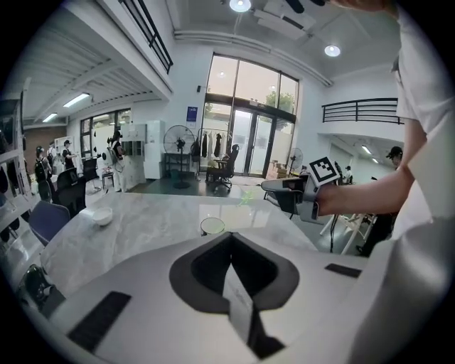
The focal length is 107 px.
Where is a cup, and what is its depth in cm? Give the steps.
Position in the image: (212, 227)
Edges: (200, 227), (224, 223)
Apparent size = sqrt((224 - 200)^2 + (227 - 223)^2) = 24 px
Actual size: about 8.0 cm
Distance from the camera = focal length * actual size / apparent size = 107 * 8.0 / 24 = 35.7 cm
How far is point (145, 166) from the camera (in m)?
2.575
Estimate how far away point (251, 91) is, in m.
3.073
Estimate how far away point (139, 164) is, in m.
2.543
